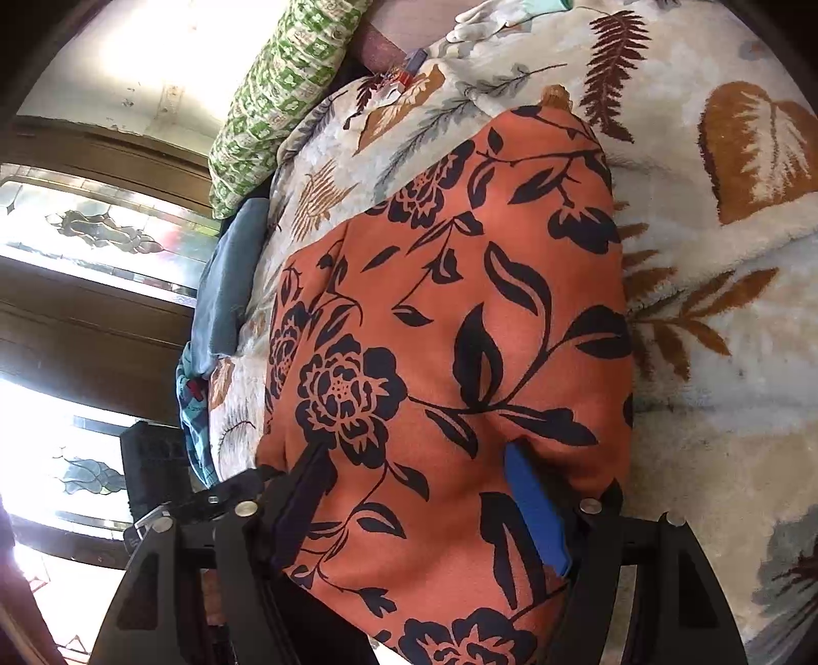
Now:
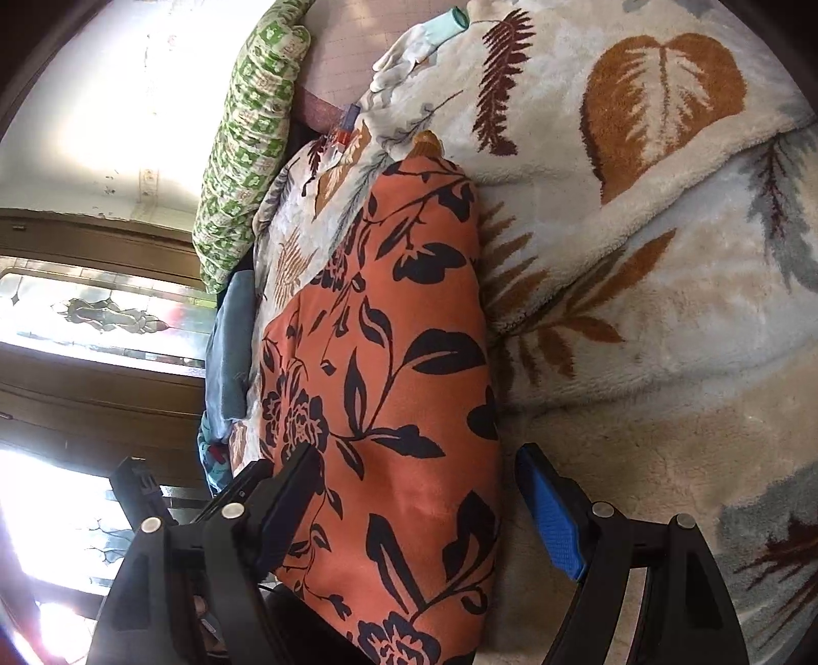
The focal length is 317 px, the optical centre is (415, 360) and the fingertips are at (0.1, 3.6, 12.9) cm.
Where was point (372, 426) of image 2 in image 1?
[507, 402]
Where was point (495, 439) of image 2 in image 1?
[632, 431]
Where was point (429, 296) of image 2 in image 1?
[596, 268]
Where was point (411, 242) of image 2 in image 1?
[569, 199]
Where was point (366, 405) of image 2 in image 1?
[502, 376]
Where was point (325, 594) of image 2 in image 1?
[354, 585]
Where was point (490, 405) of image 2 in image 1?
[633, 397]
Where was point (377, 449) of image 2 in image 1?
[506, 427]
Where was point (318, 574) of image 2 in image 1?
[351, 562]
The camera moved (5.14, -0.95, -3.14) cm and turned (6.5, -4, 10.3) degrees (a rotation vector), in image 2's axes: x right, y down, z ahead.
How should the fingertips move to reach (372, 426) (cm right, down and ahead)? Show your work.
In image 1: (507, 402)
Lens distortion: small
With the camera's turn undone = (507, 402) rotated by (-6.5, 4, -10.3) degrees = (543, 420)
Shift in x = 543 - 372 = 171 px
Pixels from centre = 543 - 415 = 128 px
Depth = (focal length · move right - pixels from centre · move ahead) / shift = (317 · 5.14 - 128 · (-3.14)) / 171 = (1629.38 - (-401.92)) / 171 = 2031.3 / 171 = 11.9 cm
Right of the camera = (x - centre x) · depth / focal length = (372 - 415) · 11.9 / 317 = -1.6 cm
Down from the camera = (y - centre y) · depth / focal length = (426 - 360) · 11.9 / 317 = 2.5 cm
From the fingertips = (right, down, depth) - fingertips = (-1.6, 2.5, 11.9) - (0.1, 3.6, 12.9) = (-1.7, -1.1, -1.0) cm
Between the fingers? maybe
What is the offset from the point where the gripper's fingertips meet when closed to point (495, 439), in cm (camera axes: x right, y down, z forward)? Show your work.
In image 1: (632, 431)
Lens distortion: too large to triangulate
Depth by eye ≈ 11.0 cm
Right of the camera ≈ 2.9 cm
Down from the camera ≈ 2.9 cm
From the fingertips = (right, down, depth) - fingertips = (2.9, 2.9, 11.0) - (0.1, 3.6, 12.9) = (2.8, -0.7, -1.9) cm
Between the fingers? maybe
